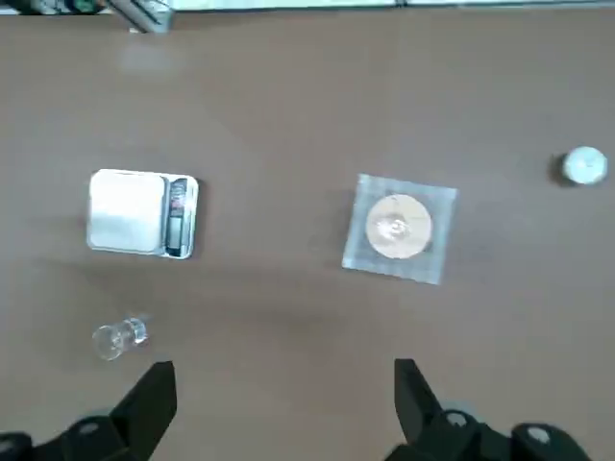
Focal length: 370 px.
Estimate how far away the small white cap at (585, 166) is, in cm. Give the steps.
Actual span: about 5.4 cm
Opposite edges: (585, 146), (585, 183)
Span in pixels = 183 - 146 = 37 px
Distance = focal length * actual span / span in pixels = 370 * 5.4 / 37 = 54.0 cm
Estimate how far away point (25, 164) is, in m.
0.747
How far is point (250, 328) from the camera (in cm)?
65.9
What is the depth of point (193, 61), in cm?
68.1
